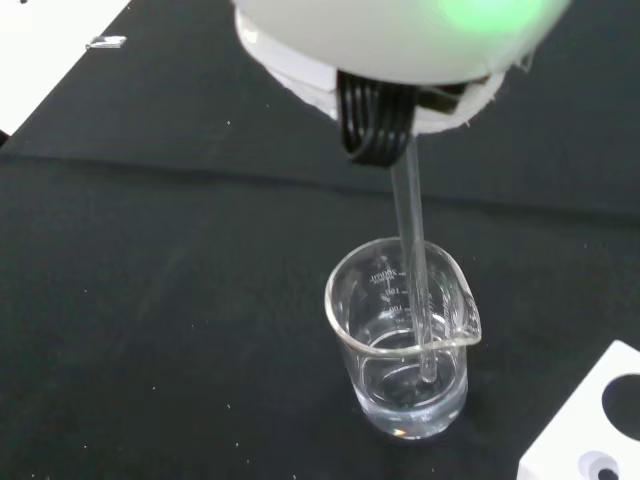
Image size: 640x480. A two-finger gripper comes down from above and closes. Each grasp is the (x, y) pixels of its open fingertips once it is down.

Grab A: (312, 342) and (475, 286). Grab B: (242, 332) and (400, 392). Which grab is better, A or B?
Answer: A

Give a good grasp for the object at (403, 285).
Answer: [[313, 335], [493, 312]]

